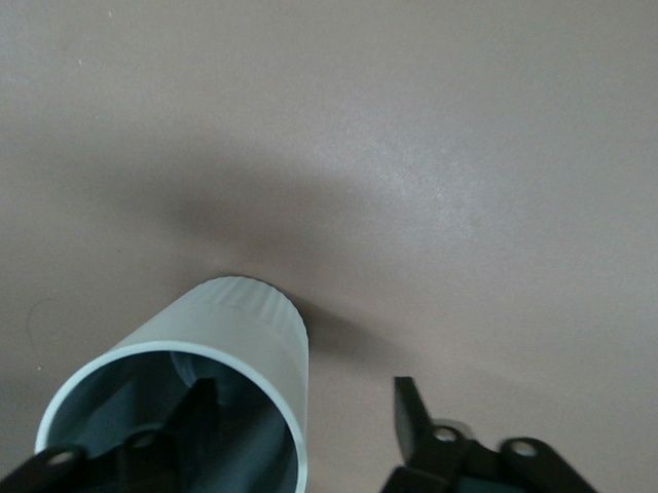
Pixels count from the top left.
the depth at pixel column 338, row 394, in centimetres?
22 centimetres
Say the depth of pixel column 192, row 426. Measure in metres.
0.13 metres
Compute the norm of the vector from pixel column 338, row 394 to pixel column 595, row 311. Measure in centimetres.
15 centimetres
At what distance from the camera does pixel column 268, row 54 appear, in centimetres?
19 centimetres
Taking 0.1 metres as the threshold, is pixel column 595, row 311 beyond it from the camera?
Yep
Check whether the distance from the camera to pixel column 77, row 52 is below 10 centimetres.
Nope
